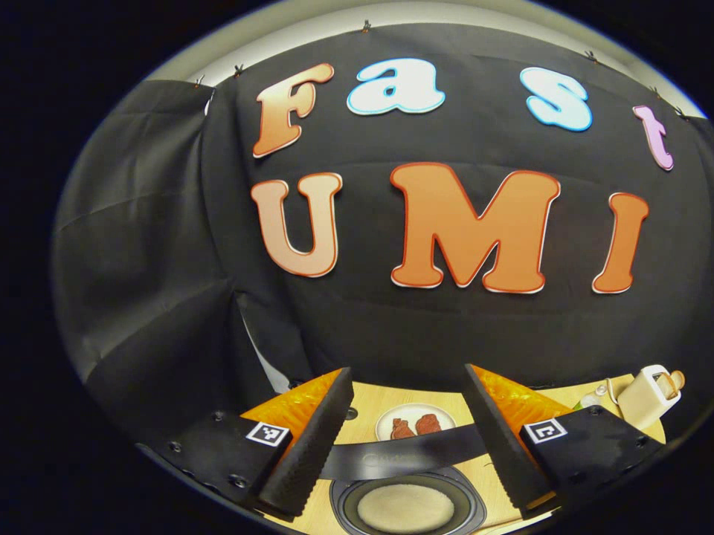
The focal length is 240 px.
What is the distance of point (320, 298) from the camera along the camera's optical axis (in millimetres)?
702

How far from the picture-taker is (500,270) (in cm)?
45.2

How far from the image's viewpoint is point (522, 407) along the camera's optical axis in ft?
0.242

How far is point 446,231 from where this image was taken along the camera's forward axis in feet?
1.541

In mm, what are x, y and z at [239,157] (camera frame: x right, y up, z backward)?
(-423, 417, -659)

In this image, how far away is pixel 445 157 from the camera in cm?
42.2

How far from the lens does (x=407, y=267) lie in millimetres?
535

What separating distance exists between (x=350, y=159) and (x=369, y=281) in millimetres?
342

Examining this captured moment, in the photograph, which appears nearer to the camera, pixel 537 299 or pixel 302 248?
pixel 537 299

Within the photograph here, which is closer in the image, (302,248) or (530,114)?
(530,114)

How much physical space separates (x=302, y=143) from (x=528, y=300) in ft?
2.382

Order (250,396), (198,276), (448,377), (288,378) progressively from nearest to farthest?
(448,377)
(198,276)
(250,396)
(288,378)

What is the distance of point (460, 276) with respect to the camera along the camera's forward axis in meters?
0.493

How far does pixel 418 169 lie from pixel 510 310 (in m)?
0.432

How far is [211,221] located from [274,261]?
326mm

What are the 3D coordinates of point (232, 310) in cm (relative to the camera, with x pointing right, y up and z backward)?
(-49.6, -18.3, -83.0)

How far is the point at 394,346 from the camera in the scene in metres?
0.652

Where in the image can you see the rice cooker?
(401, 461)
